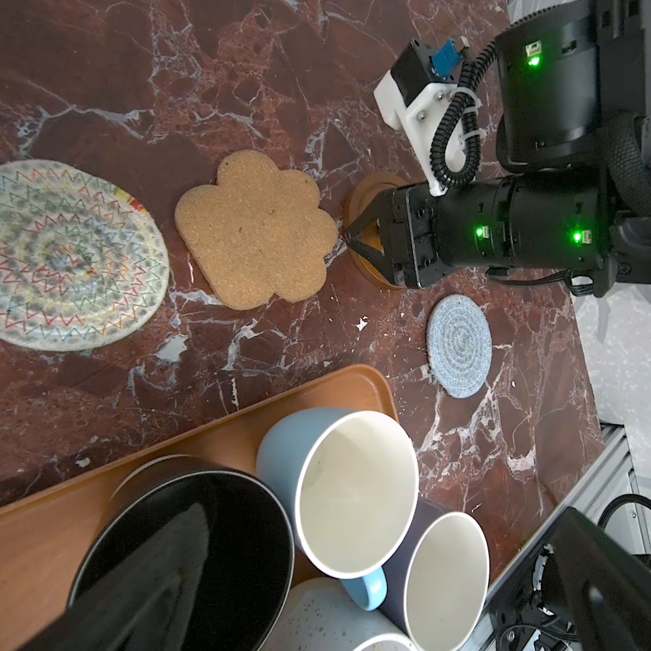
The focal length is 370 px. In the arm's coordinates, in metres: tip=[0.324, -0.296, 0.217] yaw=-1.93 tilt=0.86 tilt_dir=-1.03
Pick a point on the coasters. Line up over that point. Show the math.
Coasters: pixel (255, 228)
Where the gripper would land: (249, 469)
Offset right in the image ≈ 0.025 m
Offset up in the image ≈ 0.153 m
Image right, in the arm's axes = (cos(yaw), sin(yaw)) = (cos(-1.93), sin(-1.93)) = (-0.352, -0.936)
Image up, in the arm's axes = (-sin(yaw), cos(yaw)) = (0.936, -0.352)
Move = offset right * image right + offset up * image up = 0.025 * (-0.352, -0.936) + 0.153 * (0.936, -0.352) = (0.134, -0.077) m
New position = tip + move = (0.324, -0.296) + (0.134, -0.077) = (0.458, -0.373) m
Distance to move = sqrt(0.134^2 + (-0.077)^2) = 0.155 m
Lined up before the move (within 0.02 m)? 0.155 >= 0.02, so no
